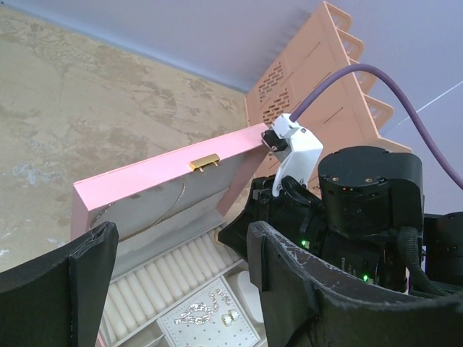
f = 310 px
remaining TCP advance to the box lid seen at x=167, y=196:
5.1 inches
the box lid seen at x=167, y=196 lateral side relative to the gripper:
Left
